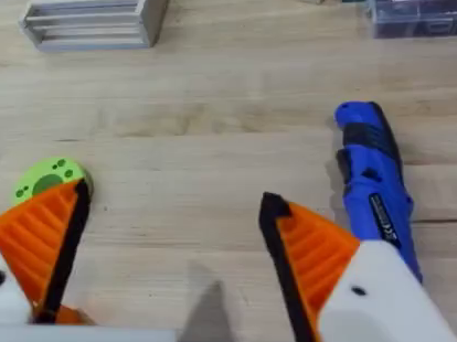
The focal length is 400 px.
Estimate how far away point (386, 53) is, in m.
0.46
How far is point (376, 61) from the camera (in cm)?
45.9
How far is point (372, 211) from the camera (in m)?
0.34
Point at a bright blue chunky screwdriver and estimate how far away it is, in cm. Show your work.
Pixel: (375, 180)
Endpoints: (344, 199), (405, 187)
Apparent span = √((405 - 344)² + (199 - 187)²) = 62 px
Actual span ≈ 5.2 cm
Distance from the camera = focal length × actual span / apparent span = 400 × 5.2 / 62 = 33.5 cm
